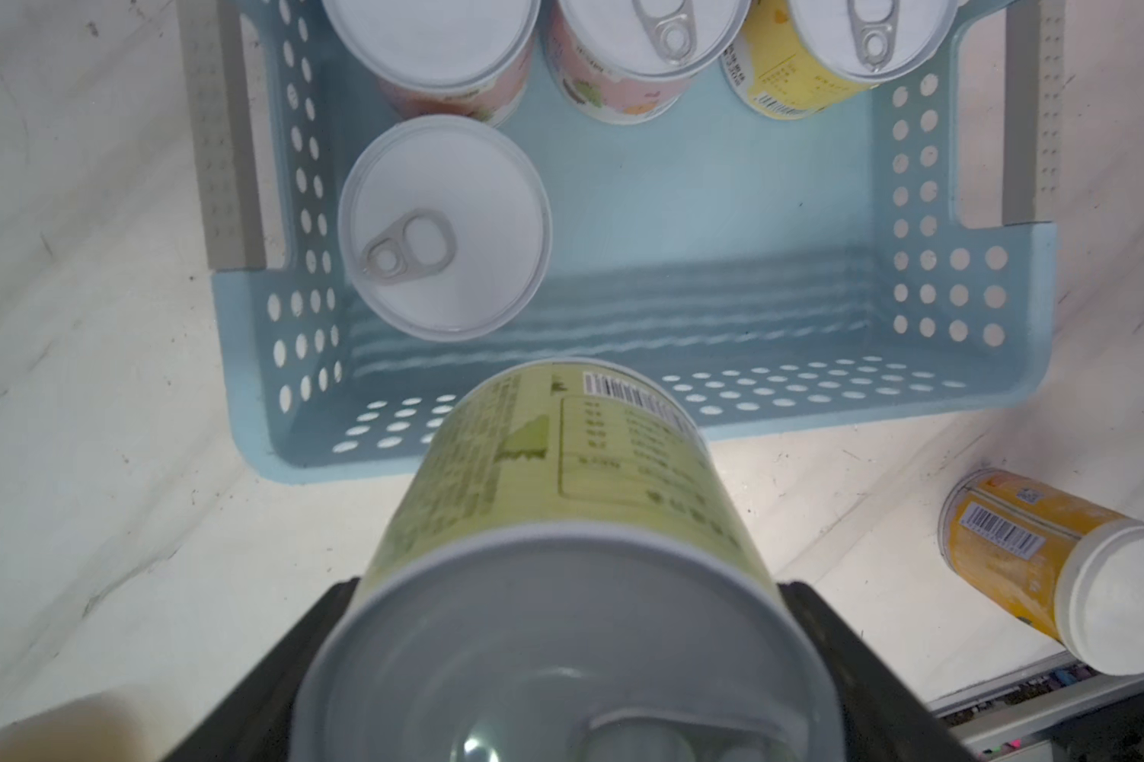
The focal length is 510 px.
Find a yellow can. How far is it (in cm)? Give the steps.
Position in the image: (1073, 565)
Opposite edges: (1029, 624), (1106, 508)
Size in pixels = sqrt((1106 - 1029)^2 + (624 - 508)^2) = 139 px
Physical size ≈ 6.3 cm
Distance from the camera = focal length * physical size / size in pixels = 510 * 6.3 / 139 = 23.1 cm
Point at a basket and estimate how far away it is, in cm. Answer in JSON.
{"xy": [768, 266], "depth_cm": 26.8}
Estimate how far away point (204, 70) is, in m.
0.151
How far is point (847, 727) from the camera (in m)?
0.073
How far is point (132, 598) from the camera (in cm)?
24.1
